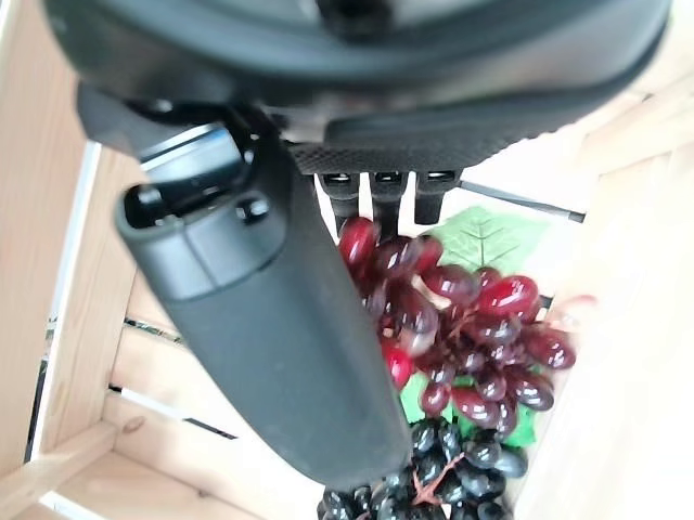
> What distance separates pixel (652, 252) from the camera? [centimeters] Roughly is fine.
~18 centimetres
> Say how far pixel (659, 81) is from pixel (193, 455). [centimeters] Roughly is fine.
~40 centimetres
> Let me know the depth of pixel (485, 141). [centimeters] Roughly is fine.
~6 centimetres
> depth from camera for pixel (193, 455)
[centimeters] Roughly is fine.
~30 centimetres
